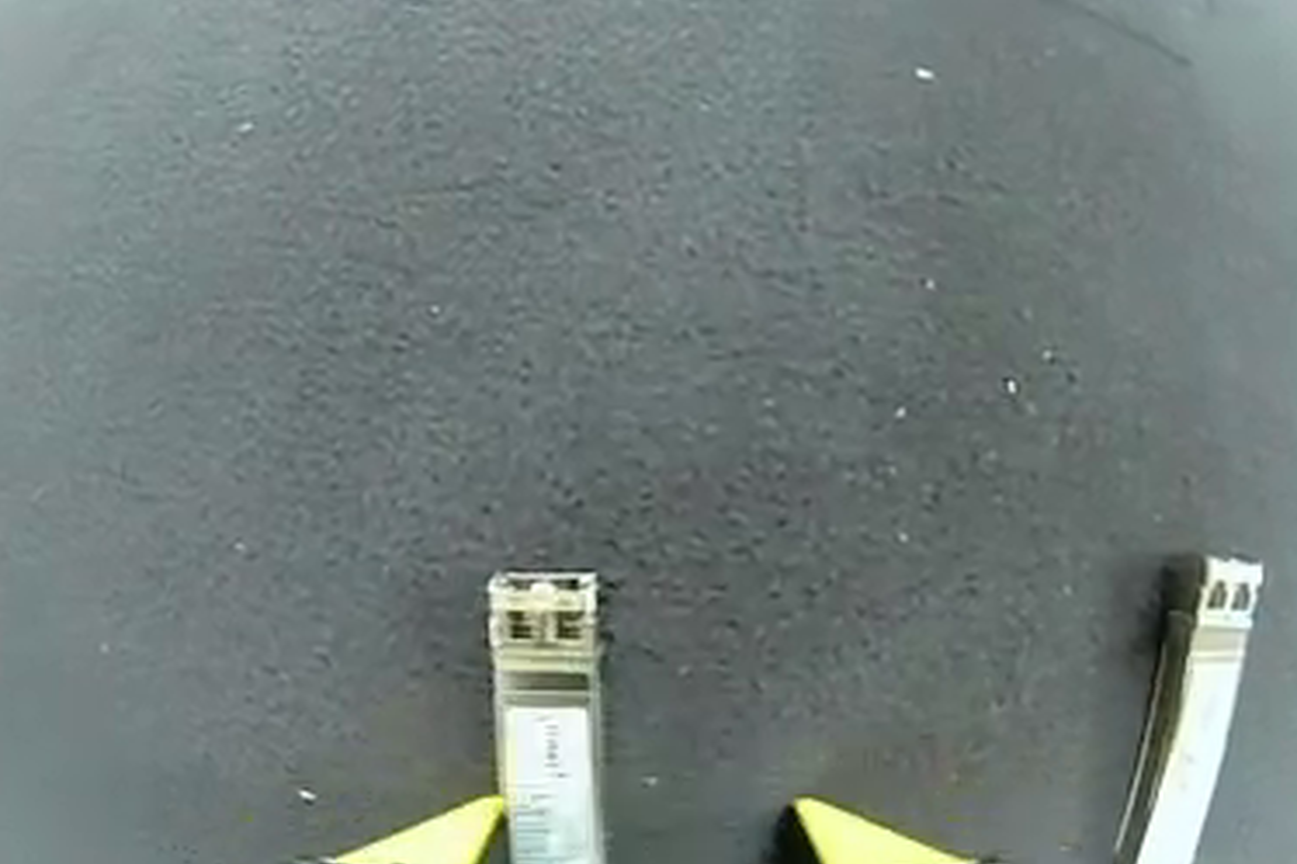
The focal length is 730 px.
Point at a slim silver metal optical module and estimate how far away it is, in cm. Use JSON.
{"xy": [539, 612], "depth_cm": 9.8}
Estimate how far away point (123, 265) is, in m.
0.107
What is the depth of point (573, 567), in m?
0.105
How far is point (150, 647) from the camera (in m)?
0.107
